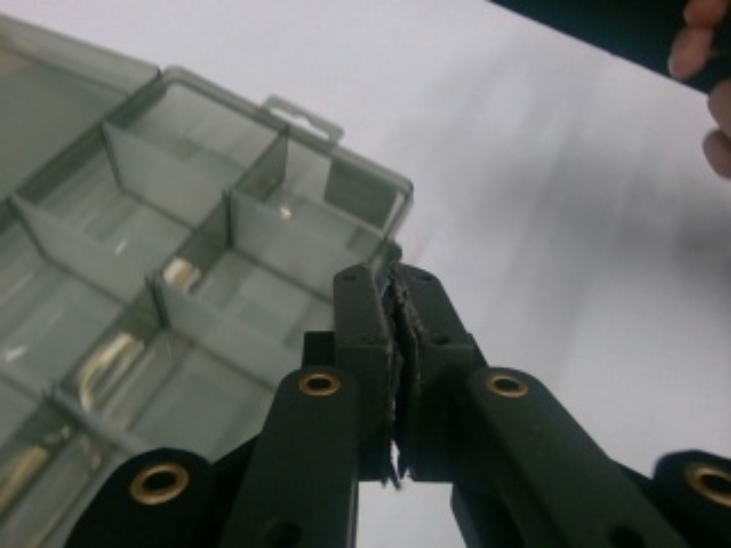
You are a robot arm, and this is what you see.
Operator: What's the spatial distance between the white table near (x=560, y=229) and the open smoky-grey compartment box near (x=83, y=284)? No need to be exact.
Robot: 25 cm.
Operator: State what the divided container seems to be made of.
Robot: It seems to be made of translucent plastic.
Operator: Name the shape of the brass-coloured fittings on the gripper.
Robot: Round rings
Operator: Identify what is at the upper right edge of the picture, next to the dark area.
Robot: A person's fingers are at the upper right edge.
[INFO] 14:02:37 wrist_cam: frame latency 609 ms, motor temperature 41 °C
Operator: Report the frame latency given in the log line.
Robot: The frame latency is 609 ms.
